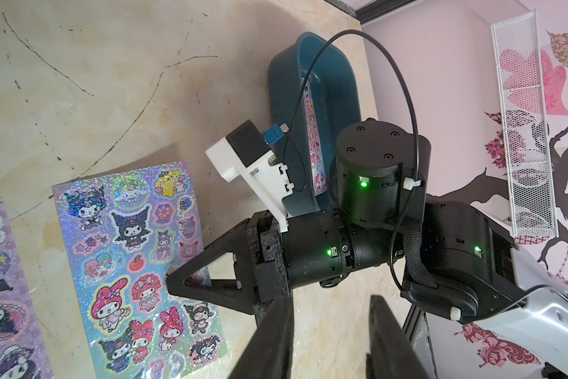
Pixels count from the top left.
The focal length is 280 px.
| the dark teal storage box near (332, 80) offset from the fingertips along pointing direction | 42cm |
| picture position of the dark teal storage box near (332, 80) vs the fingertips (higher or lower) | higher |
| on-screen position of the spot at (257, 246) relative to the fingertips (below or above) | above |
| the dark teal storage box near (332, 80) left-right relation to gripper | right |
